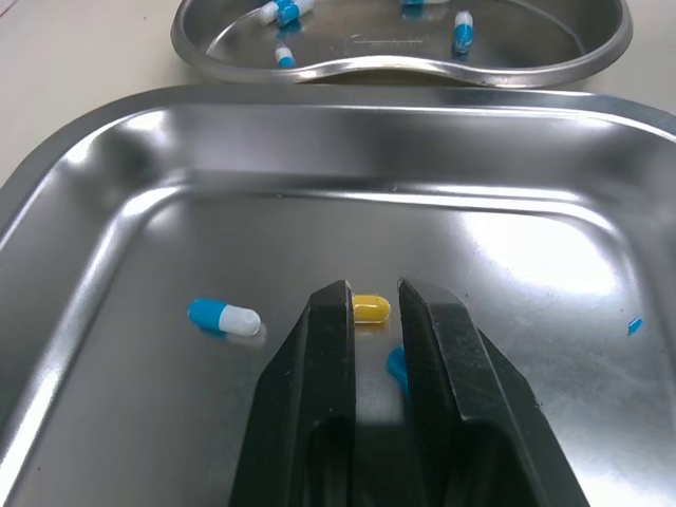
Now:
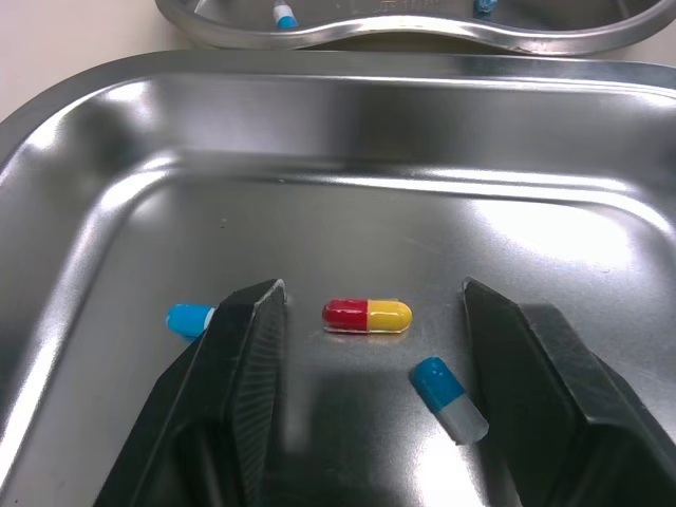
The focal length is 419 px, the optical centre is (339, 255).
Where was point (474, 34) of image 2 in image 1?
[446, 71]
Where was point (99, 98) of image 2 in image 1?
[122, 125]
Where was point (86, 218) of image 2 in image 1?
[107, 226]
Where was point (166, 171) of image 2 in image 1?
[178, 187]
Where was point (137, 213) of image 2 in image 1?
[152, 223]
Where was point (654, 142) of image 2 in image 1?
[601, 159]
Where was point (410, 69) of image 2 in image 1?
[390, 99]
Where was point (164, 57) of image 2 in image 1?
[179, 90]
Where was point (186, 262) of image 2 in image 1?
[194, 265]
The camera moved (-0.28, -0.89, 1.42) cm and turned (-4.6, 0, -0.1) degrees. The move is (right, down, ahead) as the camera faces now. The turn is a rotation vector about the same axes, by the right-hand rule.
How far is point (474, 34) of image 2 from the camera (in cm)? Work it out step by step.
Same point in image 1: (446, 71)
Lens distortion: small
Corrected for the turn = (446, 71) rotated by (4.6, 0, 0.1) degrees = (451, 30)
Shift in x = 451 − 474 = -23 px
Pixels from centre = 451 − 339 = 112 px
Depth = (focal length × move right − pixels from centre × move ahead) ÷ shift = (419 × (-0.28) − 112 × 1.42) ÷ (-23) = (-117.32 − 159.04) ÷ (-23) = -276.36 ÷ (-23) = 12.0 cm
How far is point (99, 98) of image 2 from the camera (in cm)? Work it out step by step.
Same point in image 1: (122, 125)
Lens distortion: small
Corrected for the turn = (122, 125) rotated by (4.6, 0, 0.1) degrees = (116, 87)
Shift in x = 116 − 99 = 17 px
Pixels from centre = 116 − 339 = -223 px
Depth = (focal length × move right − pixels from centre × move ahead) ÷ shift = (419 × (-0.28) − (-223) × 1.42) ÷ 17 = (-117.32 − (-316.66)) ÷ 17 = 199.34 ÷ 17 = 11.7 cm
